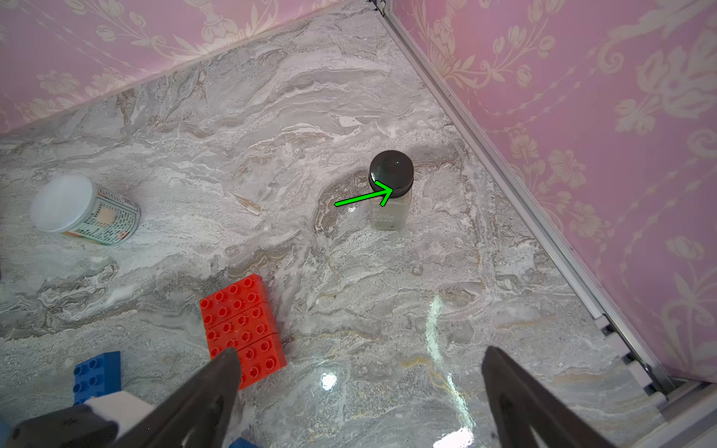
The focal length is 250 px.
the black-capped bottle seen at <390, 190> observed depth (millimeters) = 230
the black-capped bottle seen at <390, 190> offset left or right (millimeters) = 27 right
